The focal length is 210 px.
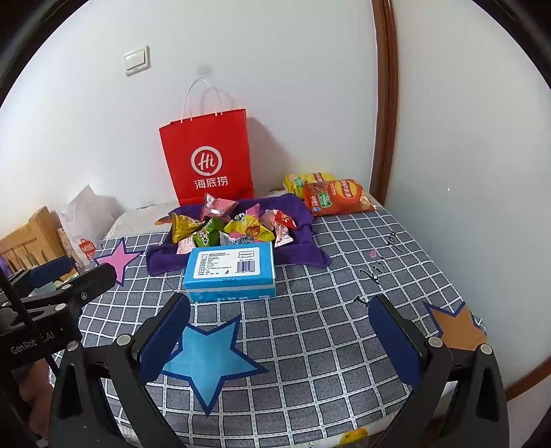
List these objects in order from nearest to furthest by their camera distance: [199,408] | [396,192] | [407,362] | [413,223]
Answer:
1. [407,362]
2. [199,408]
3. [413,223]
4. [396,192]

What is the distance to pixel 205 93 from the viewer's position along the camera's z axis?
1.622 feet

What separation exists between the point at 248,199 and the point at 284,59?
446 mm

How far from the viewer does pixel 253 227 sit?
1.465ft

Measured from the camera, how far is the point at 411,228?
2.076ft

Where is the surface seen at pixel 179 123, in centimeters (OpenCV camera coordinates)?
(-25.1, -27.9, 43.5)

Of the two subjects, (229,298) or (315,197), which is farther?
(315,197)

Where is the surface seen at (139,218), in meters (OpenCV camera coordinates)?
(-0.469, -0.056, 0.598)

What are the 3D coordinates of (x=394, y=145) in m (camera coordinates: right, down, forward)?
(0.408, -0.319, 0.627)

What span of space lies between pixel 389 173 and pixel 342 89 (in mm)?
348

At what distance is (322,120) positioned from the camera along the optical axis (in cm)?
60.8

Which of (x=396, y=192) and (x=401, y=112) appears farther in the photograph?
(x=396, y=192)

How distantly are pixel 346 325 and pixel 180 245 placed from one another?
384 mm

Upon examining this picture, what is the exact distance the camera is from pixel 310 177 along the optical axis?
0.63 meters

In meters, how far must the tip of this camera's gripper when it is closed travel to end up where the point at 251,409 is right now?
0.21

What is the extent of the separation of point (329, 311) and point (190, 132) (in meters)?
0.51

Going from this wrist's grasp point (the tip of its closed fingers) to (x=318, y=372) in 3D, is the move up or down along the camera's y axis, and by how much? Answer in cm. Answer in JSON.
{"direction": "down", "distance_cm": 15.5}

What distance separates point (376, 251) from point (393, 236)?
0.09 meters

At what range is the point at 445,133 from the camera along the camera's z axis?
38.9 centimetres

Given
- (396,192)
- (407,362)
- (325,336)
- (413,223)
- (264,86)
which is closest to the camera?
(407,362)

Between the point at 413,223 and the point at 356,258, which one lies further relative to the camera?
the point at 413,223

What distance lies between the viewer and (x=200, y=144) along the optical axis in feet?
1.57

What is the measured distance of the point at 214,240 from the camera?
454mm

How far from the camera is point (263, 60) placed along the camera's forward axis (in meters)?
0.46

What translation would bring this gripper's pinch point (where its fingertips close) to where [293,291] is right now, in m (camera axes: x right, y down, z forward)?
(0.024, 0.064, 0.243)

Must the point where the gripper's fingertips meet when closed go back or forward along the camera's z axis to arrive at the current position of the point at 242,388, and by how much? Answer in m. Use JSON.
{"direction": "forward", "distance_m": 0.104}

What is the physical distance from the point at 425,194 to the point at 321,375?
581 millimetres
